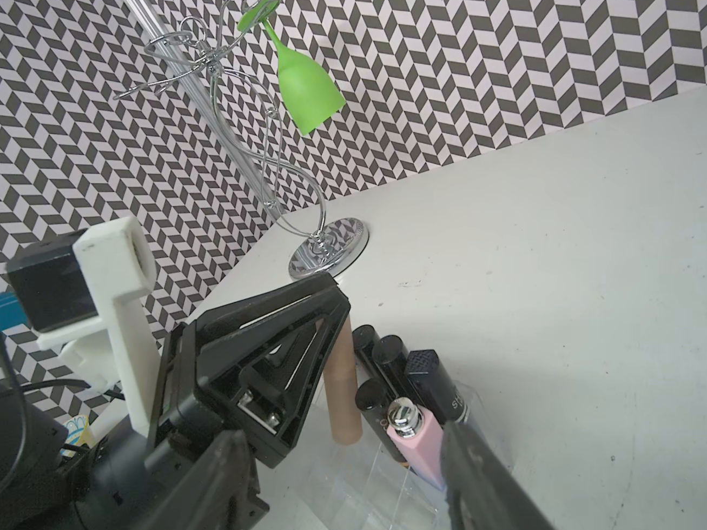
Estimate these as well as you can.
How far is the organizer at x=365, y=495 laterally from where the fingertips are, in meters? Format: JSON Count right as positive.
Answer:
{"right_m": 0.028}
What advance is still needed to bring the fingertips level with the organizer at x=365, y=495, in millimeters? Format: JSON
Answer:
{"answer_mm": 92}
